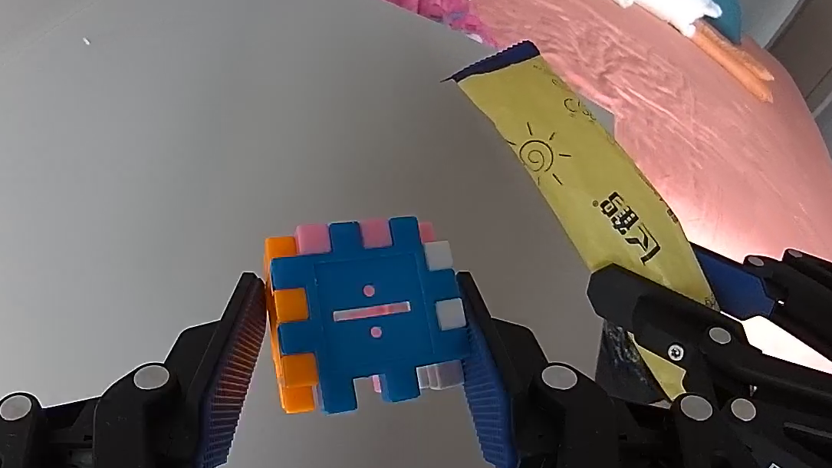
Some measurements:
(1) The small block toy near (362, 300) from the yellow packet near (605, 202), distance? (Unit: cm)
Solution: Best guess: 8.2 cm.
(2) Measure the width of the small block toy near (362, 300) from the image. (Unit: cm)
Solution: Looks like 4.0 cm.
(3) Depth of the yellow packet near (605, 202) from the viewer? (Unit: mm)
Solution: Depth: 126 mm.
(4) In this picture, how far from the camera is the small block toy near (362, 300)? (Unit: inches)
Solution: Estimated at 3.6 in.
